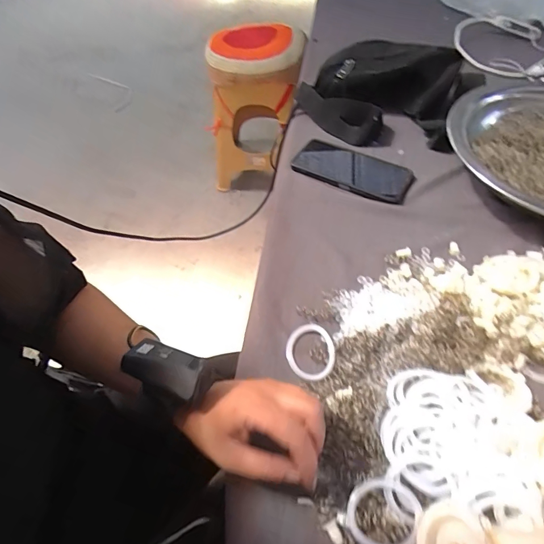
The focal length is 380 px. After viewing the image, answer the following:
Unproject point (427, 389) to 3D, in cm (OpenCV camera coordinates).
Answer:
(13.3, 10.1, 32.9)

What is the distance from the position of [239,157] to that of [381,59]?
0.88 meters

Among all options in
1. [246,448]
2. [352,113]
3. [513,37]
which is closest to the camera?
[246,448]

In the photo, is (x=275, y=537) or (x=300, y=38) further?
(x=300, y=38)

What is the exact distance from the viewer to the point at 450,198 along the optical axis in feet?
1.70

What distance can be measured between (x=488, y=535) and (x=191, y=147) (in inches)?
74.67

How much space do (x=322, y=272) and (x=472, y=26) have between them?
78.3 centimetres

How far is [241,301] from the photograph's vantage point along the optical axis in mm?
1281

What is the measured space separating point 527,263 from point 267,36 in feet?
3.93

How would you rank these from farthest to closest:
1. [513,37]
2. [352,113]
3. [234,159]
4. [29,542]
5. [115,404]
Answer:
[234,159] → [513,37] → [352,113] → [115,404] → [29,542]

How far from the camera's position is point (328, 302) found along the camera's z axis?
0.41 m

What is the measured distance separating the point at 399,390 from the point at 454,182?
1.118ft

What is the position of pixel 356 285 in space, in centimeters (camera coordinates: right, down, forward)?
(9.8, 1.5, 44.1)

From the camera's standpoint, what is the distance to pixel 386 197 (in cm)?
51.7

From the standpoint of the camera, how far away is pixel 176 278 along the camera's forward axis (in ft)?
4.36

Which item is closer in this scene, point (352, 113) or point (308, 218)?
point (308, 218)

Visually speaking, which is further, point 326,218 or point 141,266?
point 141,266

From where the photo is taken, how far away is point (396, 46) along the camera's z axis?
0.64m

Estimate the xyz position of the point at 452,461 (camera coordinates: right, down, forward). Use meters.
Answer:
(0.140, 0.147, 0.296)

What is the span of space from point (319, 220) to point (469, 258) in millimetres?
189

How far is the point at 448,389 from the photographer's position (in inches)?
12.88

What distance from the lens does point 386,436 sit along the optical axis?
1.048 ft

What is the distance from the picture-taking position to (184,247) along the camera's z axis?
1365 mm
